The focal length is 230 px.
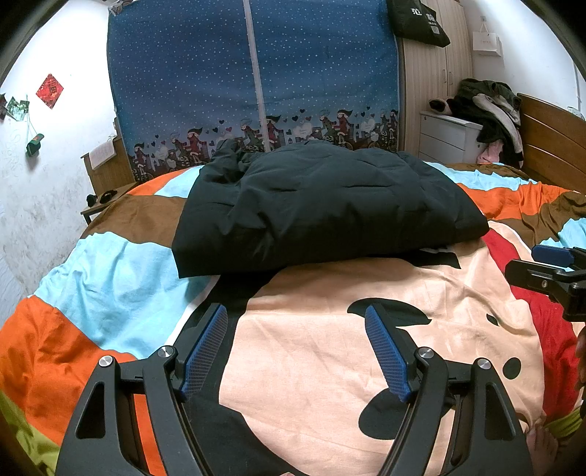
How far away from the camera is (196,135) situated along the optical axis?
90.2 cm

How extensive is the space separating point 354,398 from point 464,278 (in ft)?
0.776

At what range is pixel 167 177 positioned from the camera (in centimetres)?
51.3

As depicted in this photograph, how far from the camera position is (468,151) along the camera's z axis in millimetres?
797

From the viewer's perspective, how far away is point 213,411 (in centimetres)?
15.1

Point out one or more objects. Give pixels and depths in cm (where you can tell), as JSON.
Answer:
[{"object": "wooden headboard", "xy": [548, 136]}, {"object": "blue star-patterned fabric wardrobe", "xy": [252, 84], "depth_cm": 80.8}, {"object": "colourful bedspread", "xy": [121, 271], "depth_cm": 30.0}, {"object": "small wooden side table", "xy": [124, 190]}]

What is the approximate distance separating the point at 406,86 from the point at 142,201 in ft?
4.603

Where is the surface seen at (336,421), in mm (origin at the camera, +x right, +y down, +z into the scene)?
(38, 160, 157)

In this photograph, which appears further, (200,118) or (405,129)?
(405,129)

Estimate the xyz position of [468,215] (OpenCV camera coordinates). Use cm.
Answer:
(29.5, -5.3, 29.5)

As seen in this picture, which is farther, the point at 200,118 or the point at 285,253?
the point at 200,118

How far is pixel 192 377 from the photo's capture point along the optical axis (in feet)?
0.223

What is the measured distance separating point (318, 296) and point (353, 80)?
1.084 metres

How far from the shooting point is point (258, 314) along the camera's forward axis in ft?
0.887

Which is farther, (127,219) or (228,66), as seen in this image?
(228,66)

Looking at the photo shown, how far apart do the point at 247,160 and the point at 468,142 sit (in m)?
1.075

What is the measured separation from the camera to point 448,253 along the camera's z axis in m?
0.307

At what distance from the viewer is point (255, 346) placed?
0.770 feet
